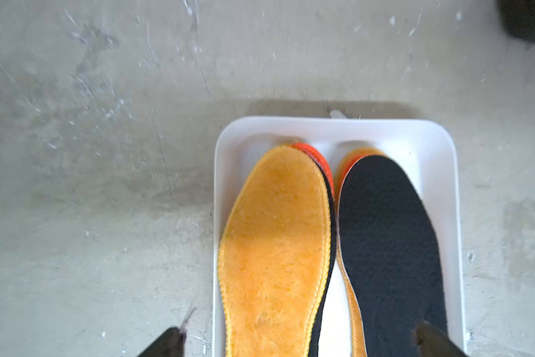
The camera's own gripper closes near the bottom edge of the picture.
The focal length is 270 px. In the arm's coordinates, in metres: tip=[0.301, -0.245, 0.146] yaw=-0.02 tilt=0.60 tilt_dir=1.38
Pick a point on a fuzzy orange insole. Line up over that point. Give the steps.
Fuzzy orange insole: at (273, 256)
Where the gripper would land: (289, 285)
Gap right in the image ≈ -0.012 m
Gap up in the image ≈ 0.020 m
Image right, in the arm's axes = (cos(yaw), sin(yaw)) = (cos(-0.02), sin(-0.02)) = (1.000, -0.020)
Image up, in the arm's axes = (-sin(yaw), cos(yaw)) = (0.020, 1.000)
Move = gap right · image right + gap up · image up = -0.012 · (1.000, -0.020) + 0.020 · (0.020, 1.000) = (-0.012, 0.020) m
Goal = tip + move = (0.301, -0.245) + (-0.012, 0.020) = (0.289, -0.225) m
Distance to move = √((-0.012)² + 0.020²) = 0.023 m
Already lined up (within 0.02 m)? 0.023 ≥ 0.02, so no
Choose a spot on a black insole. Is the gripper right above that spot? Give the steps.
Black insole: at (388, 248)
Where the gripper would land: (289, 285)
Gap right in the image ≈ 0.079 m
Gap up in the image ≈ 0.024 m
Image right, in the arm's axes = (cos(yaw), sin(yaw)) = (cos(-0.02), sin(-0.02)) = (1.000, -0.020)
Image up, in the arm's axes = (-sin(yaw), cos(yaw)) = (0.020, 1.000)
Move = gap right · image right + gap up · image up = 0.079 · (1.000, -0.020) + 0.024 · (0.020, 1.000) = (0.079, 0.022) m
Goal = tip + move = (0.301, -0.245) + (0.079, 0.022) = (0.380, -0.223) m
Distance to move = √(0.079² + 0.022²) = 0.082 m
Lined up (within 0.02 m)? 0.082 ≥ 0.02, so no
